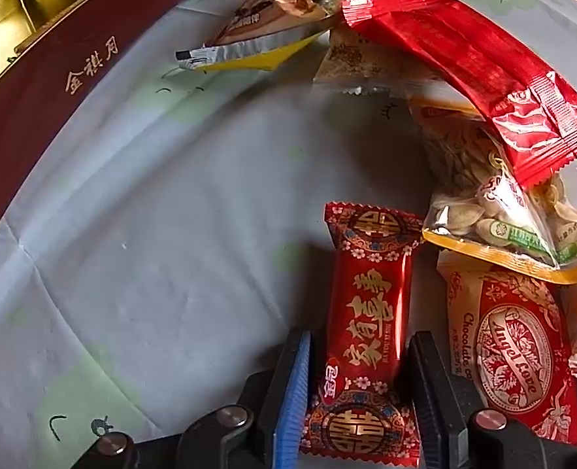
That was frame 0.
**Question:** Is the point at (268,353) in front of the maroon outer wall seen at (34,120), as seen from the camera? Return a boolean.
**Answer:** True

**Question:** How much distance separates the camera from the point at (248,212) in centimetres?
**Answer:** 15.1

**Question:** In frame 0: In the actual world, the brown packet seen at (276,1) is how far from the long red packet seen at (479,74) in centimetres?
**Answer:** 9.7

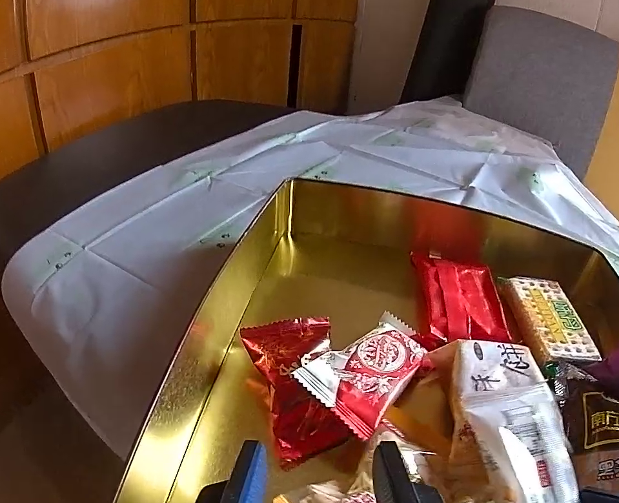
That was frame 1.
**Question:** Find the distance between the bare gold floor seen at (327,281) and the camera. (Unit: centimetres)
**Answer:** 28.6

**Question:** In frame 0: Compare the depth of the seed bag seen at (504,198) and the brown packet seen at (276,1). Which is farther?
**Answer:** brown packet

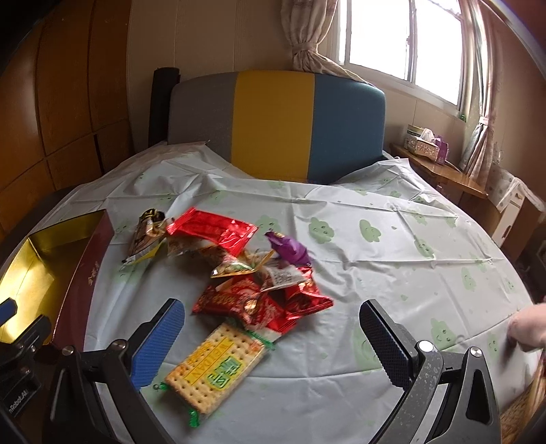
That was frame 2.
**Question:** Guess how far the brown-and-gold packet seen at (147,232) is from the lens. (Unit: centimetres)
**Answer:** 26.0

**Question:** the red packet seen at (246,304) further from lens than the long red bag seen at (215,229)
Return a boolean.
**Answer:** False

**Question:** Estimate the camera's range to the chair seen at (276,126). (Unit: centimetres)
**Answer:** 87.5

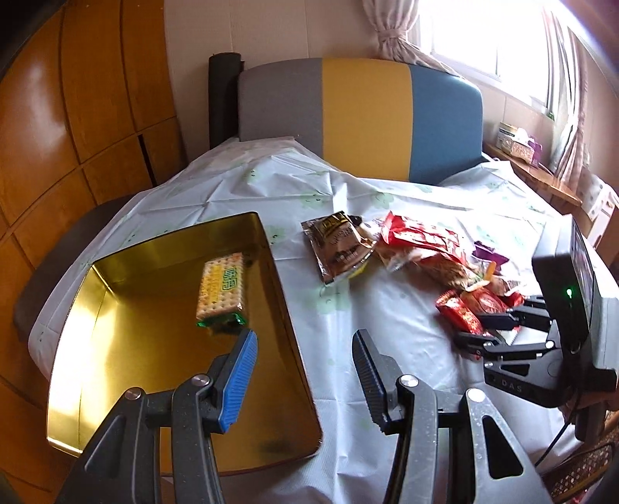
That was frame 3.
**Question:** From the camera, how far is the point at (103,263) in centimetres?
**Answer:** 25.9

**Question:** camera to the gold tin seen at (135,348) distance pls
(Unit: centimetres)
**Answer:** 21.1

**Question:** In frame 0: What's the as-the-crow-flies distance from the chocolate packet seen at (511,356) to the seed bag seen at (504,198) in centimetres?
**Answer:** 4.9

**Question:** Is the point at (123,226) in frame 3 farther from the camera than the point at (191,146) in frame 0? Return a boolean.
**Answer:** True

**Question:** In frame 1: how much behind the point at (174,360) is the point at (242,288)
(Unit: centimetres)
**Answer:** 8.8

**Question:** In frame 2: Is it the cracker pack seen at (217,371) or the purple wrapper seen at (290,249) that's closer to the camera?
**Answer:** cracker pack

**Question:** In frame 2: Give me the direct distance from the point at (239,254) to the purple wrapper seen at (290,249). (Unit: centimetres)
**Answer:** 6.4

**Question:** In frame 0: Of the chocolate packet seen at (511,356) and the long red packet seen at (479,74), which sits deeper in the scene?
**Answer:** long red packet

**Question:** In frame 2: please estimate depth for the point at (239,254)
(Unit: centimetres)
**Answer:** 26.2

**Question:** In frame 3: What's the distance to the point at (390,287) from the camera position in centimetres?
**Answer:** 25.6

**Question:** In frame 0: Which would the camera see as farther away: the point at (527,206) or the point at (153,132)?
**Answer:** point at (153,132)

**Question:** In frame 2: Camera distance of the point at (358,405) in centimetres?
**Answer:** 13.8

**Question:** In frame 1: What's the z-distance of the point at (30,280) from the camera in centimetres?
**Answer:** 28.5

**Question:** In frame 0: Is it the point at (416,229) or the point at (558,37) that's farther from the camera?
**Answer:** point at (558,37)

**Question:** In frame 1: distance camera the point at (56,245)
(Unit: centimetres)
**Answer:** 32.0

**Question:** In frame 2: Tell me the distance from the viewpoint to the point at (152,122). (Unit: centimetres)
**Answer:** 95.3

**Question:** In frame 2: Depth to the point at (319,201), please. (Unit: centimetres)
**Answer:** 42.4

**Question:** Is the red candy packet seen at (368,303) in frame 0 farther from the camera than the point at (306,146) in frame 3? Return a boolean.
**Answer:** False

